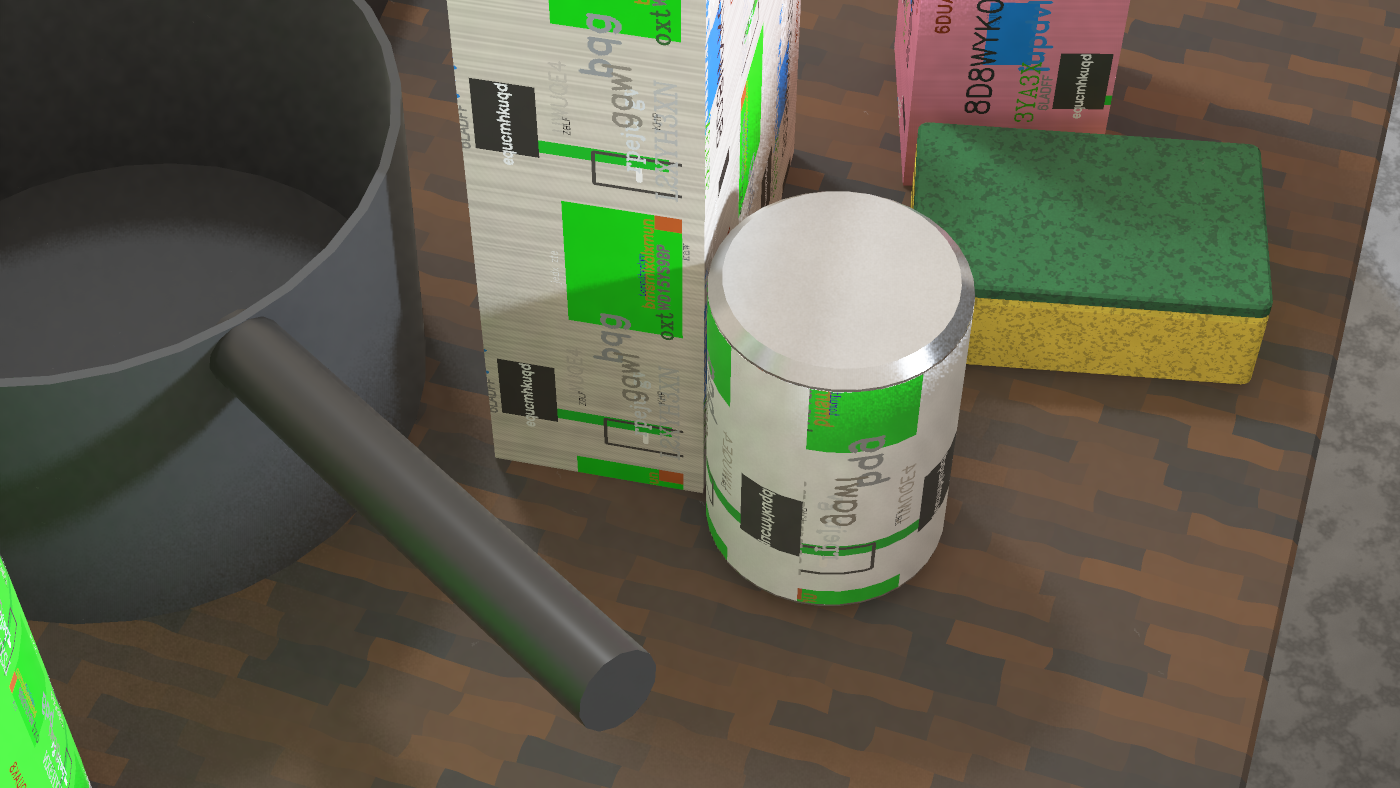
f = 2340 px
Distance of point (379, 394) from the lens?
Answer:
About 709 mm
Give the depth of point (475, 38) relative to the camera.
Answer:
About 604 mm
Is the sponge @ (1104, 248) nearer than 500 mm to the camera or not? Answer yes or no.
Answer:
No
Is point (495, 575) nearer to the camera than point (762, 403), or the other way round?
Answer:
Point (495, 575)
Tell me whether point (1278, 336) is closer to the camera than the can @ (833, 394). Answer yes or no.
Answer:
No
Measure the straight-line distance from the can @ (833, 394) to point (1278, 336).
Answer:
About 218 mm
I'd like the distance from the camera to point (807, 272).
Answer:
About 645 mm
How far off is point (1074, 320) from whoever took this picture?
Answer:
About 744 mm
